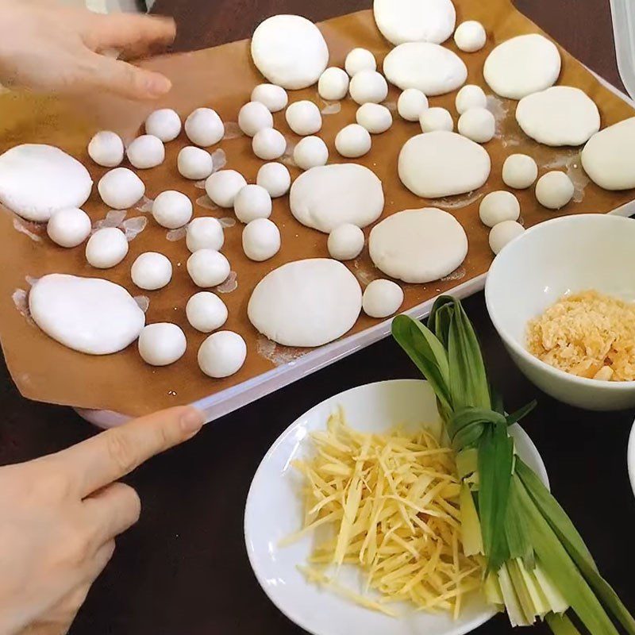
gripper aperture needed for the round dough ball seen at [290, 51], in inches? Roughly is fine. Leave out the unit. -> 2
gripper aperture needed for the small dough ball seen at [222, 354], in inches? Roughly is fine. Leave out the unit. -> 1
Depth to the round dough ball seen at [290, 51], please. Measure in inches. Roughly is fine. Leave out the unit. -> 28
distance from the round dough ball seen at [290, 51] to the small dough ball seen at [222, 354], in inches? Roughly is fine. Leave out the unit. -> 9
